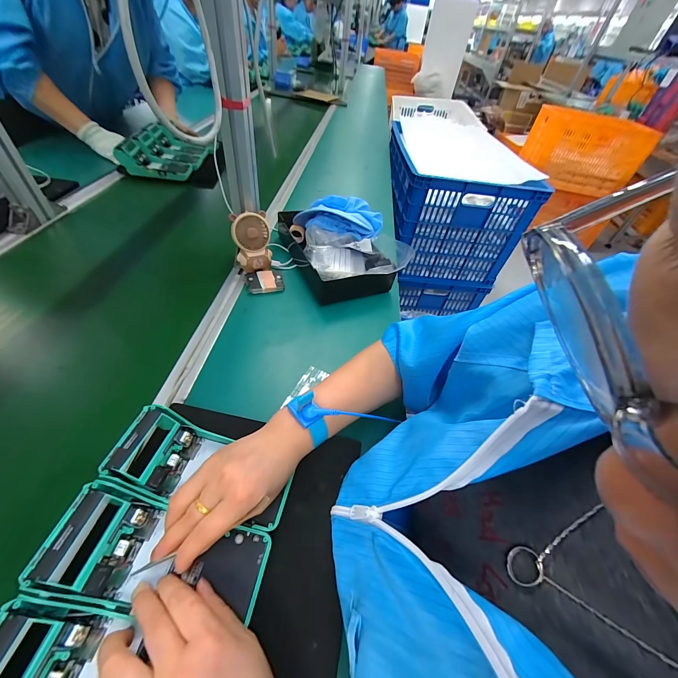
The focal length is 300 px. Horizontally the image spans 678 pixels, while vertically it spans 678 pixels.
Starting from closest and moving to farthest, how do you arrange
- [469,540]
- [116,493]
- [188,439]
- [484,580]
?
[484,580], [469,540], [116,493], [188,439]

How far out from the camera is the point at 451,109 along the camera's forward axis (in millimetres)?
1760

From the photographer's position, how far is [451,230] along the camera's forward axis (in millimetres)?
1052

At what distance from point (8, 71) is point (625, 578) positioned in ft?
4.161

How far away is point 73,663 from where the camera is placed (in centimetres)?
22.6

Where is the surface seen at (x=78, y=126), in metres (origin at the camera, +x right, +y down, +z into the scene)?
(-0.695, -0.567, 0.802)

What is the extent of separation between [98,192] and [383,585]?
97.6cm

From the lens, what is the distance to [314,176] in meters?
1.135

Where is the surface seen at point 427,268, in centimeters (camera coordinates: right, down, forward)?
(34.9, -27.7, 118.1)

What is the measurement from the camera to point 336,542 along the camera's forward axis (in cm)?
24.7

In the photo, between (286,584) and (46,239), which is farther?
(46,239)

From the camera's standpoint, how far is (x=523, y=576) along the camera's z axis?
170 millimetres

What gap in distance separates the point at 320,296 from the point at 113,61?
1.024 metres

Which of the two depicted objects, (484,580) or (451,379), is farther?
(451,379)

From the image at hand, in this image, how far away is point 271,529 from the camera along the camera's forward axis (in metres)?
0.295

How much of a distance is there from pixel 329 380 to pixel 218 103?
0.327 m

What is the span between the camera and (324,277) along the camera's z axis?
0.578 m

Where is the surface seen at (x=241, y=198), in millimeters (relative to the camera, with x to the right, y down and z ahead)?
(-172, -247, 529)

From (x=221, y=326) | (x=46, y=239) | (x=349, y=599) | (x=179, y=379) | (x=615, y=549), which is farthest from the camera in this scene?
(x=46, y=239)

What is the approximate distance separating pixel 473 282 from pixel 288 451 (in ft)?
3.741

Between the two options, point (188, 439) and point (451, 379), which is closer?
point (451, 379)

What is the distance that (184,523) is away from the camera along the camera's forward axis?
0.843 ft

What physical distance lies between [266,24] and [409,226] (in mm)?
1488
